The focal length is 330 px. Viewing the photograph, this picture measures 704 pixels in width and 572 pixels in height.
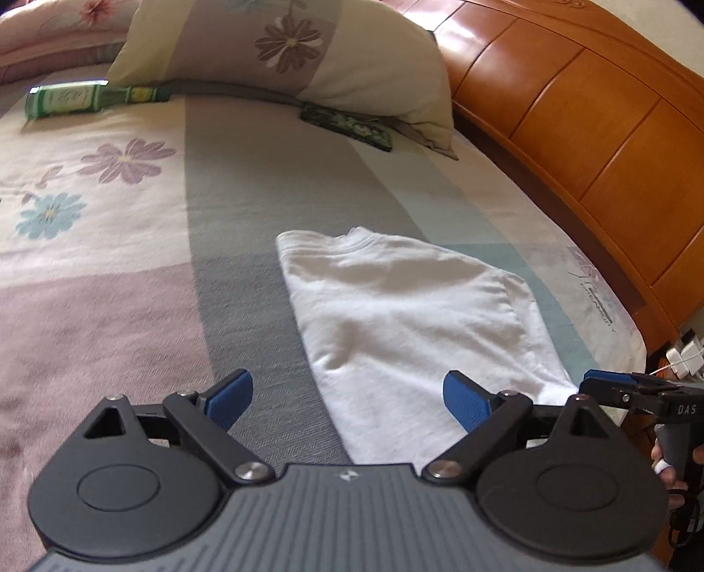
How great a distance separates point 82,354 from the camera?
5.66 inches

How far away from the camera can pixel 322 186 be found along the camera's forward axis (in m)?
0.35

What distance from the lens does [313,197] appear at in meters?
0.33

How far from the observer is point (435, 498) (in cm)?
4.9

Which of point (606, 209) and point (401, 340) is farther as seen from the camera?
point (606, 209)

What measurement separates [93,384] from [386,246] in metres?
0.24

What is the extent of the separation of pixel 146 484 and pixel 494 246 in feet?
1.46

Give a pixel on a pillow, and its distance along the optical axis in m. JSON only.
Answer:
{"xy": [281, 56], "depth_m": 0.409}

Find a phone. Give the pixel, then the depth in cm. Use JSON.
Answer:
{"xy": [346, 125], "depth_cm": 49.0}

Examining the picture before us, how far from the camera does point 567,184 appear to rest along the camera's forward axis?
0.61m

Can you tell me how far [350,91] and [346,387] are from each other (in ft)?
1.66

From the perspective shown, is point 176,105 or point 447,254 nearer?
point 447,254

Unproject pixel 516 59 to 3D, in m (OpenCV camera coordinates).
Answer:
(0.479, -0.677, 0.656)

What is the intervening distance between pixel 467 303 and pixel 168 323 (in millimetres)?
236

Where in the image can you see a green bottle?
(88,98)

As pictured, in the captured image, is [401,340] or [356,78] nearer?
[401,340]

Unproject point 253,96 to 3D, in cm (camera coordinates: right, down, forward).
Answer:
(-15.7, -33.2, 45.2)

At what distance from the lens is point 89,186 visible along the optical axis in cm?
22.5

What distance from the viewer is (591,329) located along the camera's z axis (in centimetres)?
37.3

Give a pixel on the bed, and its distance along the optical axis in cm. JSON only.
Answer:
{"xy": [132, 263], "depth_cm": 19.7}

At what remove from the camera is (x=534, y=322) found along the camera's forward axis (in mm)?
289

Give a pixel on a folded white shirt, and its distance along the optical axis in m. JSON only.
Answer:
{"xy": [409, 325], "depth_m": 0.233}
